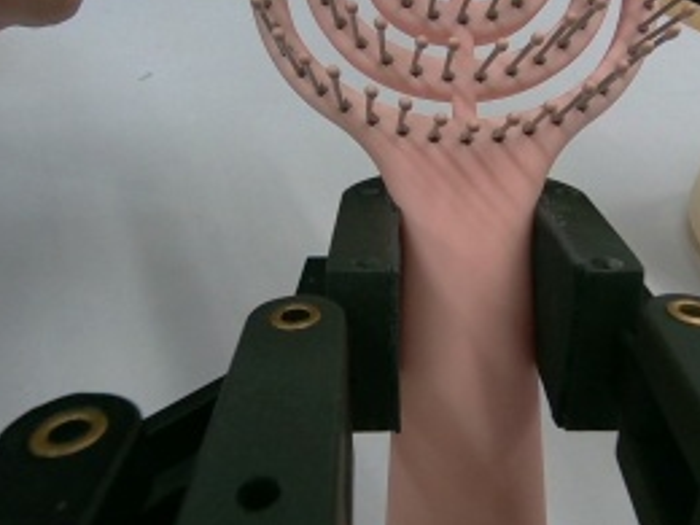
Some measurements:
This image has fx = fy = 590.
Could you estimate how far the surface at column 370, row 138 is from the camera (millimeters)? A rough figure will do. 99
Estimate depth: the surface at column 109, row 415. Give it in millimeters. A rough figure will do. 66
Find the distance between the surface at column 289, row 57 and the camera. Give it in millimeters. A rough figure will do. 94
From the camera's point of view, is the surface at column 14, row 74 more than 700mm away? no
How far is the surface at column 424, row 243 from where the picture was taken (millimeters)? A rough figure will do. 97
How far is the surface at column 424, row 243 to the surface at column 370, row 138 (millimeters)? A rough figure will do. 20
